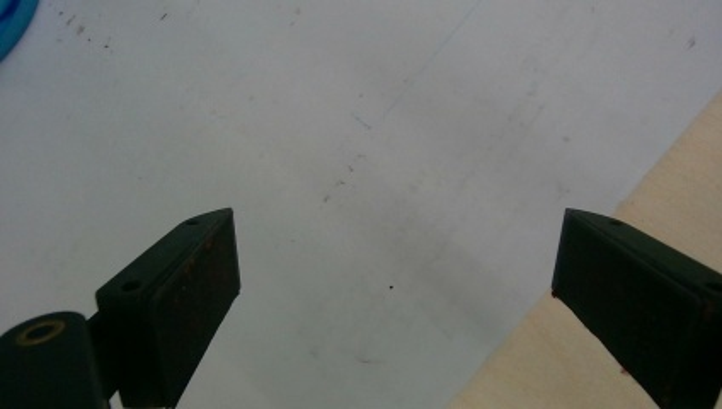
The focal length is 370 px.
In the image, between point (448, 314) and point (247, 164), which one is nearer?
point (448, 314)

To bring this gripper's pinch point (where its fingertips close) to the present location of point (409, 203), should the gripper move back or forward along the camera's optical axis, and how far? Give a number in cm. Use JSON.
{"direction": "forward", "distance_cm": 8.5}

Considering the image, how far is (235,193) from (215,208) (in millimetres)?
15

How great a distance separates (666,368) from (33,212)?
303 mm

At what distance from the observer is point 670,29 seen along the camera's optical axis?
0.622 feet

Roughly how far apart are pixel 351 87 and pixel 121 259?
0.547ft

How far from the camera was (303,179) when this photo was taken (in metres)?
0.206

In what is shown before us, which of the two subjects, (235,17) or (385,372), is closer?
(385,372)

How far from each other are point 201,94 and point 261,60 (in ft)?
0.134

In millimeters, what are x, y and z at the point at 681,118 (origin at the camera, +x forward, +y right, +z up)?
(185, 162, 43)

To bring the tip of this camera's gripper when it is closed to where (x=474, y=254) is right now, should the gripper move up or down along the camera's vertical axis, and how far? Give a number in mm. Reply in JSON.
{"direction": "down", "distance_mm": 20}

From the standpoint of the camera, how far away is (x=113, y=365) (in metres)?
0.063

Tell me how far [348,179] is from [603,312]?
14.1 centimetres

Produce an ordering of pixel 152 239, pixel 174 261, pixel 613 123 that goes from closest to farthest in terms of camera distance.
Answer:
1. pixel 174 261
2. pixel 613 123
3. pixel 152 239

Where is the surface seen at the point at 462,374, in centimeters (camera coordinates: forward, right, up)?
(18.7, 5.2, -8.6)

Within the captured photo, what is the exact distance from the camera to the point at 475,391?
0.202 meters

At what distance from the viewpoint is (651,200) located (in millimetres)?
199

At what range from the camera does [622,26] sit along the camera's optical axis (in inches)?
7.58

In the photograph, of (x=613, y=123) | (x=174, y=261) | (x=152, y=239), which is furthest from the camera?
(x=152, y=239)

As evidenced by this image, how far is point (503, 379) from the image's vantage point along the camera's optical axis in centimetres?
20.1

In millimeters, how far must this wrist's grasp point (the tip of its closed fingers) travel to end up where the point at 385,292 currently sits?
92

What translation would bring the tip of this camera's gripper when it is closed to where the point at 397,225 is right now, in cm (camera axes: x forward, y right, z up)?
(8.5, 1.1, -0.5)

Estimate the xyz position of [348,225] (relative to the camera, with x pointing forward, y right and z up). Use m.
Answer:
(0.200, -0.007, -0.012)

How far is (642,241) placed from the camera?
76 mm

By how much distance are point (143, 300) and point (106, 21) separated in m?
0.250

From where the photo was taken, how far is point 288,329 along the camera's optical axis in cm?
19.9
